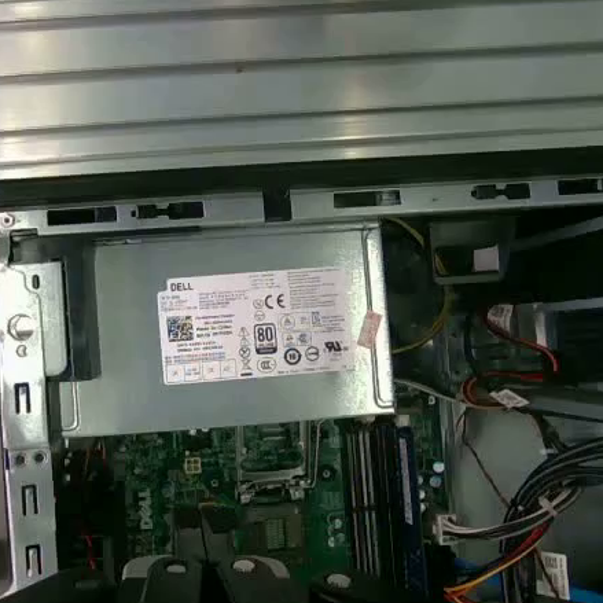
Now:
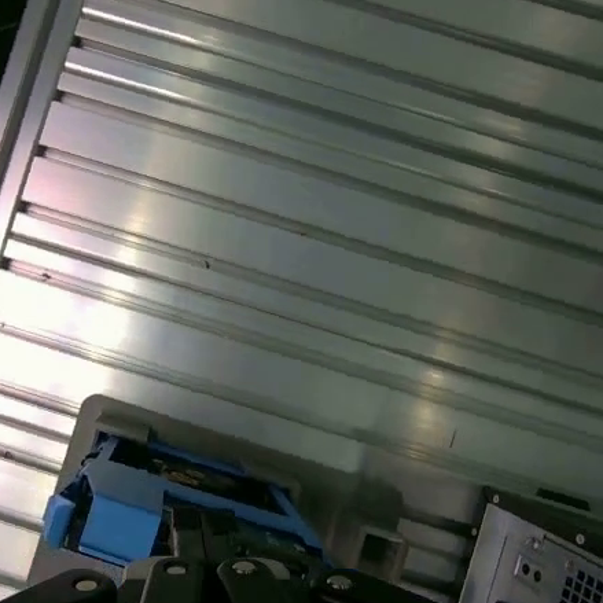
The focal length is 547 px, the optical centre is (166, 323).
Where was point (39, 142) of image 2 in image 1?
out of view
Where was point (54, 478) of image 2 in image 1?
out of view
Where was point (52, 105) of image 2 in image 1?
out of view
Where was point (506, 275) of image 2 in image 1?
[17, 67]
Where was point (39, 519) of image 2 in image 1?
out of view
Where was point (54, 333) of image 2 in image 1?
out of view
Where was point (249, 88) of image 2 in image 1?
out of view
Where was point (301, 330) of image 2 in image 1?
out of view
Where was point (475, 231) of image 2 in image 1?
out of view
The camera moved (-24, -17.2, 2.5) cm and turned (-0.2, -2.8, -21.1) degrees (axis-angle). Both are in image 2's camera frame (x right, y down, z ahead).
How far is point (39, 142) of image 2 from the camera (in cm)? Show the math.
Same point in image 1: out of view, so can't triangulate
Estimated depth ≈ 36.8 cm
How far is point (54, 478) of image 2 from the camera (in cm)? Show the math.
Same point in image 1: out of view, so can't triangulate
Estimated depth ≈ 35.7 cm
